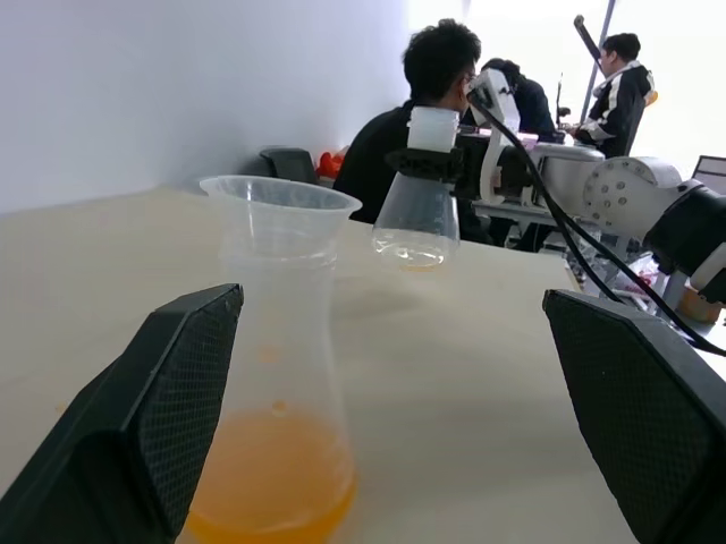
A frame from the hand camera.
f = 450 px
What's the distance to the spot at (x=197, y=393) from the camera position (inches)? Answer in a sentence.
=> Relative to the camera, the spot at (x=197, y=393) sits at a depth of 3 in.
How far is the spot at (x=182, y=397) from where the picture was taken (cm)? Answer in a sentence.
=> The camera is separated from the spot at (x=182, y=397) by 7 cm.
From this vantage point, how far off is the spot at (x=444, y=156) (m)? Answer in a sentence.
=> Looking through the camera, the spot at (x=444, y=156) is about 0.36 m away.
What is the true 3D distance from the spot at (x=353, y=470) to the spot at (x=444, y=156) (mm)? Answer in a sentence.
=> Taking depth into account, the spot at (x=353, y=470) and the spot at (x=444, y=156) are 243 mm apart.
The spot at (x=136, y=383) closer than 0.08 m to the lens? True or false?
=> True
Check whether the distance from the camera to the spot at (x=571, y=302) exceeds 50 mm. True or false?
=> True
